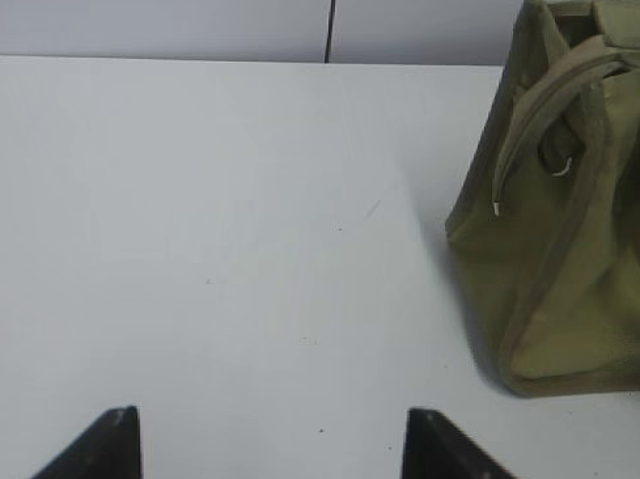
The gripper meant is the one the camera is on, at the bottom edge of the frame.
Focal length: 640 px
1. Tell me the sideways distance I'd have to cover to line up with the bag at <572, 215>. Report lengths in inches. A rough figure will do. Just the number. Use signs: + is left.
-6
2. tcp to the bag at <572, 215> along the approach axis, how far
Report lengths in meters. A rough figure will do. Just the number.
0.24
